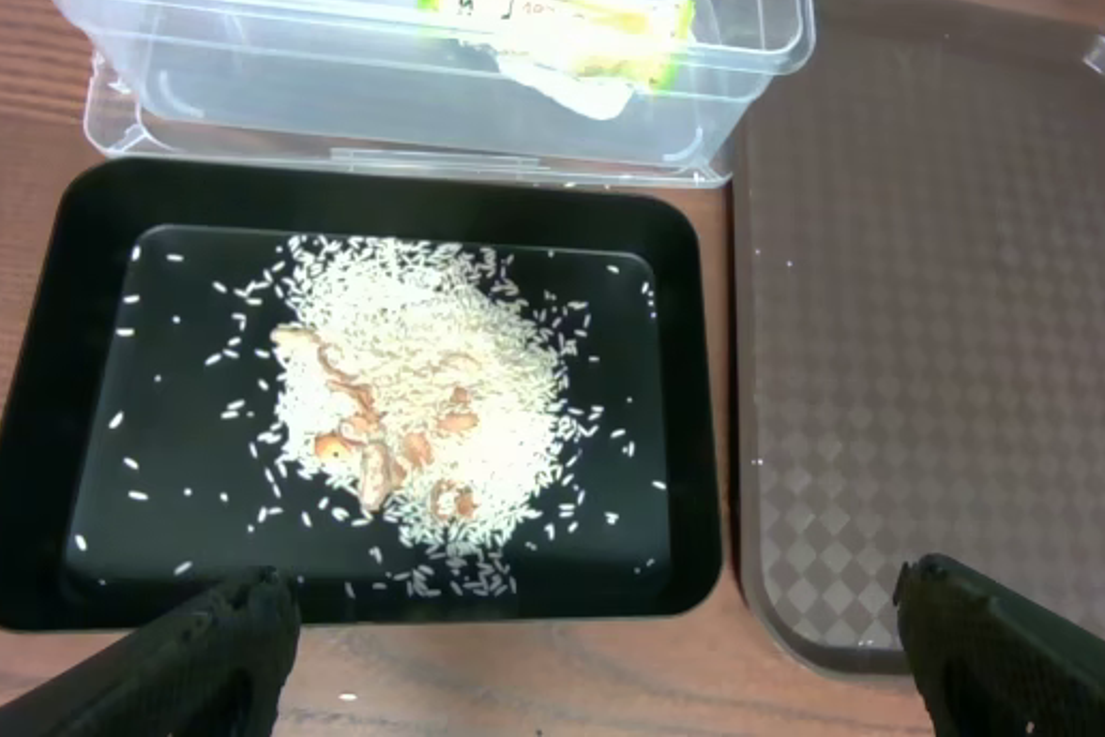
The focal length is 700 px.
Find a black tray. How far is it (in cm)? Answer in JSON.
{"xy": [202, 213], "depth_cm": 31.7}
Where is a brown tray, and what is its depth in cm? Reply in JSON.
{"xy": [996, 416], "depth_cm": 36.6}
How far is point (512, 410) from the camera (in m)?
0.316
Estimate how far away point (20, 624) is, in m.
0.232
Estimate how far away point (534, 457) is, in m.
0.314
